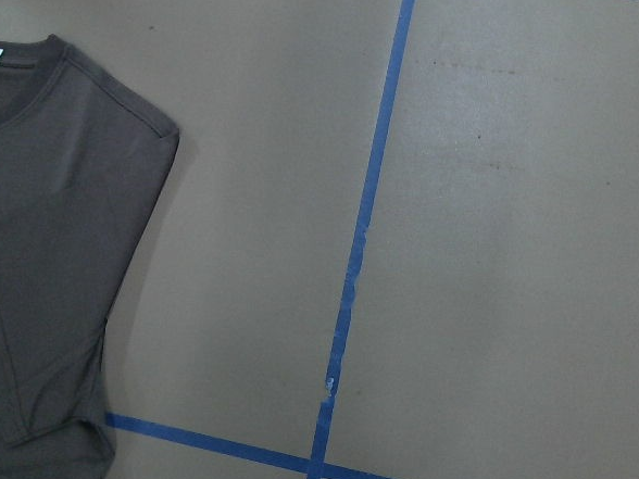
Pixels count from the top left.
Looking through the camera, the spot at (321, 474) is about 35.4 cm away.
The camera is separated from the spot at (149, 335) by 38.5 cm.
Relative to the camera, the spot at (445, 198) sits at a depth of 38.5 cm.
The spot at (218, 196) has a depth from the camera of 40.2 cm.
Along the camera's viewing axis, the spot at (216, 373) is 37.5 cm out.
